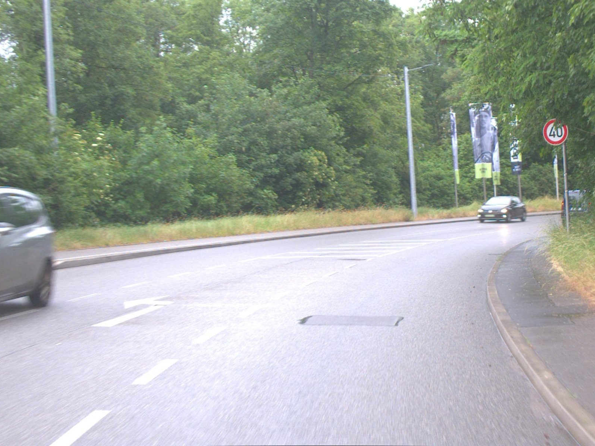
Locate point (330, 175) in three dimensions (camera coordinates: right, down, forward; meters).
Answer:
(1.74, -2.46, 66.97)

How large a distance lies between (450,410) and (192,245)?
28846 mm

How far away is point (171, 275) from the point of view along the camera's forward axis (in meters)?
25.1

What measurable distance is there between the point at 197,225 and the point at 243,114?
17875 millimetres

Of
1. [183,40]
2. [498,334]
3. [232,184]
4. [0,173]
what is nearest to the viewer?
[498,334]

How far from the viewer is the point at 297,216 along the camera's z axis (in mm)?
59252

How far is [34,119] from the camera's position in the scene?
3789 centimetres

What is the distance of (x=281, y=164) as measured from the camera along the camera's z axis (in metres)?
64.9

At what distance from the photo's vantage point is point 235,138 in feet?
204

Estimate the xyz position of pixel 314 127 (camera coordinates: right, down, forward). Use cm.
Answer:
(91, -501, 6721)

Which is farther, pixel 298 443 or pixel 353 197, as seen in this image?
pixel 353 197

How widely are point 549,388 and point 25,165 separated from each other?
29.1m

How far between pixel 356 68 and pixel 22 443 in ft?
221

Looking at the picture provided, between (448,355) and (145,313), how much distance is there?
5.43 metres

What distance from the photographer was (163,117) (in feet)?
218

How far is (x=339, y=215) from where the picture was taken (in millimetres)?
65214

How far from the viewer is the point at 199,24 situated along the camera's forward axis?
7463cm

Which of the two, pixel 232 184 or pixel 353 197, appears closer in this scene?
pixel 232 184

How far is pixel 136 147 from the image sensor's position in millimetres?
55719

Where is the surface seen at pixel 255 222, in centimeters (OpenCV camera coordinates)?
(-177, -3, 5363)

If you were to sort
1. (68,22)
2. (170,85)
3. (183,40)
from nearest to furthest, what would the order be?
(68,22)
(170,85)
(183,40)

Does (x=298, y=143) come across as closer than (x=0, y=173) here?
No

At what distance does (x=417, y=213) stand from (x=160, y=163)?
22.3m
